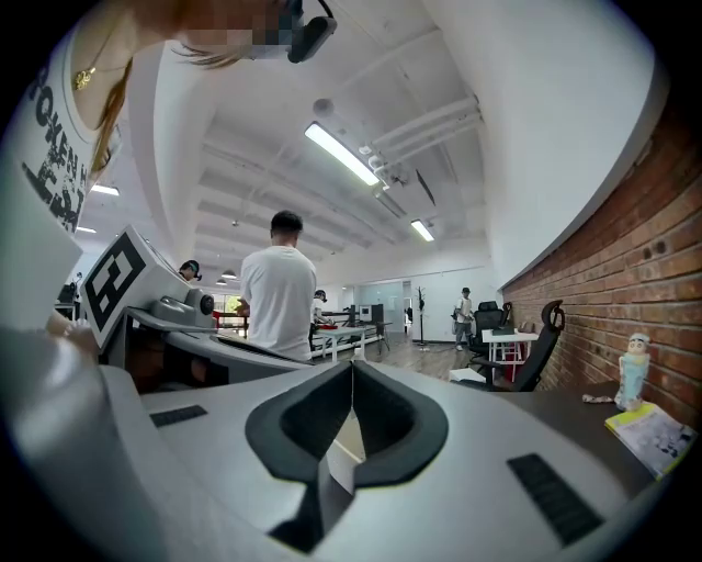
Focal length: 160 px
The distance between the lens and point (236, 178) is 2.59 m.
In the real scene, point (369, 302) and point (434, 183) are separated by 4.20 m, point to point.
Point (335, 228) and point (292, 339) are 4.56 m apart.
Point (335, 228) has a depth from the camera of 4.93 m.
